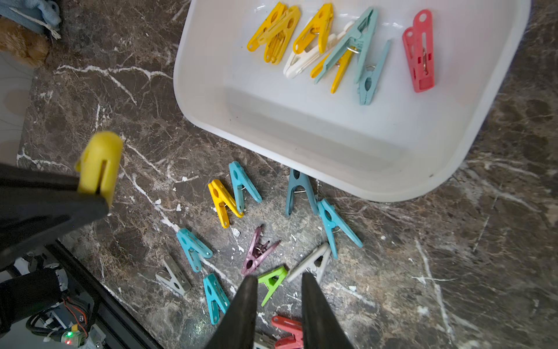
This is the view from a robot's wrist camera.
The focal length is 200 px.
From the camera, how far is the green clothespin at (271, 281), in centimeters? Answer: 22.3 cm
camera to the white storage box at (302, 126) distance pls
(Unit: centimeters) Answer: 21.4 cm
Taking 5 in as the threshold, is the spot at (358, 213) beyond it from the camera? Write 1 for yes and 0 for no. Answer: 1
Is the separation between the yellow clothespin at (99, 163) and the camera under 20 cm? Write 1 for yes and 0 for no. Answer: 1
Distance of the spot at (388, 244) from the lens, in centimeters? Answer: 19.0 cm
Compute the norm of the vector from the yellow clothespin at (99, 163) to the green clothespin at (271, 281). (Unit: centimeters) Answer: 19.1 cm
